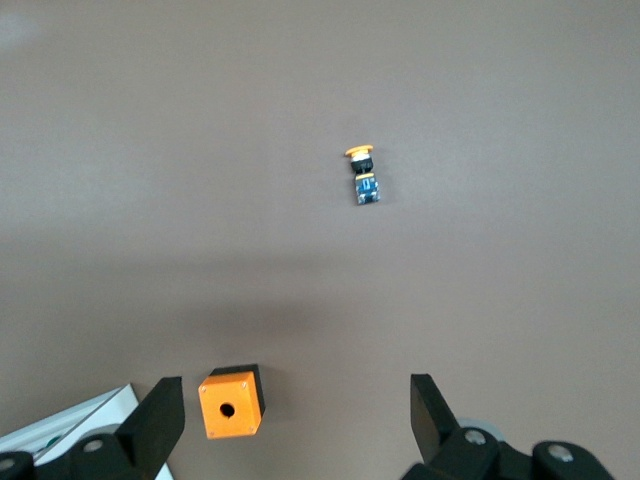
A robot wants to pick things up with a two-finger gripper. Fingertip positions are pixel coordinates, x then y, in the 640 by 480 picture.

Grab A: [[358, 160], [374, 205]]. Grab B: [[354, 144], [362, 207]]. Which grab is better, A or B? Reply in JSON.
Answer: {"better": "B", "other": "finger_hits_object"}

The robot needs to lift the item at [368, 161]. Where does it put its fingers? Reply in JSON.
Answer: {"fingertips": [[347, 178], [380, 173]]}

